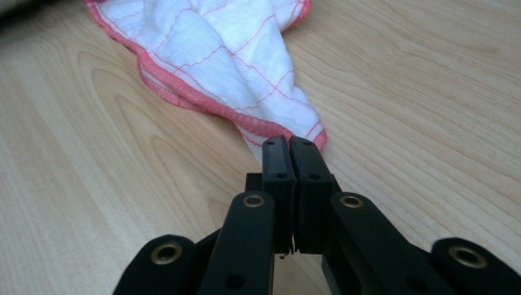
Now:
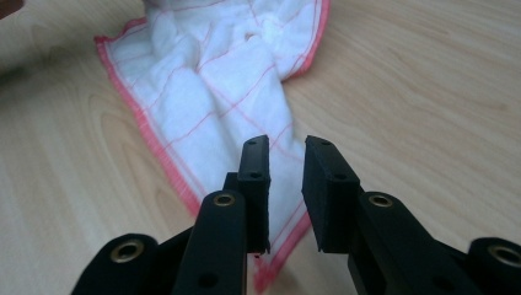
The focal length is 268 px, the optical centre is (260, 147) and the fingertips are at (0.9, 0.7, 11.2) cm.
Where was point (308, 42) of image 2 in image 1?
out of view
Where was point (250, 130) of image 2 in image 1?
[251, 74]
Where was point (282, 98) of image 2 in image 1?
[282, 46]
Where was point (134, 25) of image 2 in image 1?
out of view
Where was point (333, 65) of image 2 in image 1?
[327, 18]
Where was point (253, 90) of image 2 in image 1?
[253, 39]
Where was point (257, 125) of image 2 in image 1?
[258, 71]
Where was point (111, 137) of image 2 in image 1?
[103, 90]
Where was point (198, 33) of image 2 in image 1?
out of view
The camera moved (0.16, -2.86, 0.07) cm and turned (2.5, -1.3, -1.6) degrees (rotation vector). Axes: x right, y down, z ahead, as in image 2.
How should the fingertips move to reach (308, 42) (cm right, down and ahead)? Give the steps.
In image 1: out of view, so can't triangulate
Depth by eye: about 21.6 cm
Right of the camera = (x - centre x) * depth / focal length = (308 - 260) * 21.6 / 268 = 3.9 cm
Down from the camera = (y - centre y) * depth / focal length = (42 - 147) * 21.6 / 268 = -8.5 cm
From the fingertips = (right, down, depth) - fingertips = (3.9, -8.5, 21.6) - (0.9, 0.7, 11.2) = (3.0, -9.2, 10.4) cm
Between the fingers? no
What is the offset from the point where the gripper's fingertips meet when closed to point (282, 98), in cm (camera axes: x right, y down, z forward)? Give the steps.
In image 1: (282, 46)
Lens distortion: small
Without the rotation = (282, 46) rotated by (-2.5, 1.3, 1.6) degrees = (290, 60)
Parallax in y = 60 - 98 = -38 px
Pixels from centre = 60 - 147 = -87 px
Depth = (focal length * move down - pixels from centre * move ahead) / parallax = (268 * (-2.86) - (-87) * 0.07) / (-38) = (-766.48 - (-6.09)) / (-38) = -760.39 / (-38) = 20.0 cm
Right of the camera = (x - centre x) * depth / focal length = (282 - 260) * 20.0 / 268 = 1.6 cm
Down from the camera = (y - centre y) * depth / focal length = (98 - 147) * 20.0 / 268 = -3.7 cm
From the fingertips = (right, down, depth) - fingertips = (1.6, -3.7, 20.0) - (0.9, 0.7, 11.2) = (0.7, -4.4, 8.8) cm
Between the fingers? no
